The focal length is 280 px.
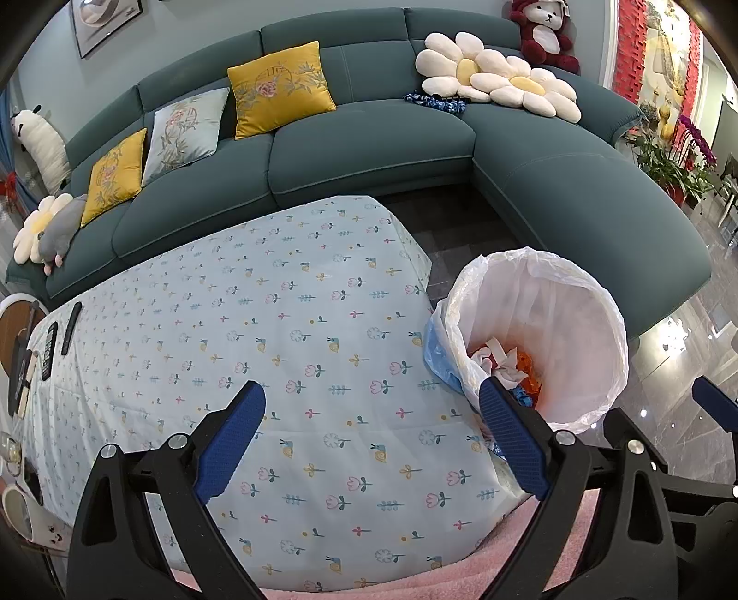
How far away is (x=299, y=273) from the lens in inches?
15.99

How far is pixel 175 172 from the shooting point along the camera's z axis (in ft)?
2.782

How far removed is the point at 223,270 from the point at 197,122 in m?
0.907

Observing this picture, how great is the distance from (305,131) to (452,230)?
666 millimetres

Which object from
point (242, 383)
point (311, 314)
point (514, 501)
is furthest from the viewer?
point (311, 314)

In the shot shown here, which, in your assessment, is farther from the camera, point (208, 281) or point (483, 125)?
point (483, 125)

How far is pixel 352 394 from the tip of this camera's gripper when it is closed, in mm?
179

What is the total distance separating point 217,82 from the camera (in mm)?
899

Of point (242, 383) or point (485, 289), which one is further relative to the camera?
point (485, 289)

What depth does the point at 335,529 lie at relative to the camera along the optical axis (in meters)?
0.210

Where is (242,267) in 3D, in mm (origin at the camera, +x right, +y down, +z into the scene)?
(-208, -53, 430)

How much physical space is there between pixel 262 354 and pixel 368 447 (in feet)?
0.566

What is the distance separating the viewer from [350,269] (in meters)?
0.400

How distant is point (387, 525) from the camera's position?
20.9 centimetres

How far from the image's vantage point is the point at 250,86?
0.854 m

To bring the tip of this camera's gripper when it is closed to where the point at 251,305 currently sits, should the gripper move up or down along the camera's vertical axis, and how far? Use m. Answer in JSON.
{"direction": "up", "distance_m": 0.028}

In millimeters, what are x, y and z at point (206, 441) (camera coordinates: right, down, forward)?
(-50, 43, 69)

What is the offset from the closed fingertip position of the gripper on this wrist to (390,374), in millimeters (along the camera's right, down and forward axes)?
(23, 47, 175)

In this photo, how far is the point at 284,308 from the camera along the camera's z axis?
37.2 cm

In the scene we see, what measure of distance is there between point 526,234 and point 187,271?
2.576ft

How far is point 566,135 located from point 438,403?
103.0 centimetres

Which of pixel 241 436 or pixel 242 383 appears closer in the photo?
pixel 241 436

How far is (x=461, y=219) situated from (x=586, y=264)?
0.667 m

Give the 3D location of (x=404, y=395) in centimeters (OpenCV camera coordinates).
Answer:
(3.6, 10.1, 28.9)

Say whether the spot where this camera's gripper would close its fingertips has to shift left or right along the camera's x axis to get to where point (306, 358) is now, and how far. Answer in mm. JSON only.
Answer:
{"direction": "left", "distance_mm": 74}

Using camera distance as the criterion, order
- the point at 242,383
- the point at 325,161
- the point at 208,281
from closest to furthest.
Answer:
1. the point at 242,383
2. the point at 208,281
3. the point at 325,161

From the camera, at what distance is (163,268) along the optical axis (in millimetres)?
466
